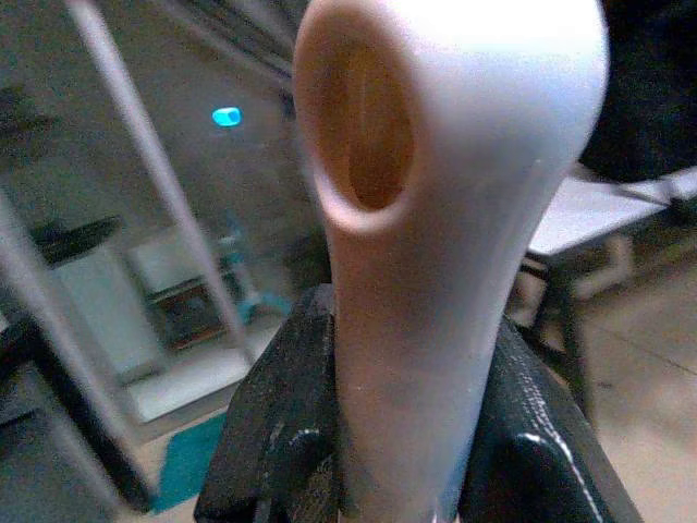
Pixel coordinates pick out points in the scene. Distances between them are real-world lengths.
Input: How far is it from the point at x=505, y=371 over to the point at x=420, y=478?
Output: They're about 2.0 cm apart.
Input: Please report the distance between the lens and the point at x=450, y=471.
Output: Around 6.5 cm.
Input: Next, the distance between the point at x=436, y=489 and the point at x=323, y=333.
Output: Approximately 2.9 cm.
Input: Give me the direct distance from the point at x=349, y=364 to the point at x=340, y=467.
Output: Around 1.8 cm.
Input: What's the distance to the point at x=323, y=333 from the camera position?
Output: Roughly 6.8 cm from the viewpoint.
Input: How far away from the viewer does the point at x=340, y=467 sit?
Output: 6.7 cm from the camera.
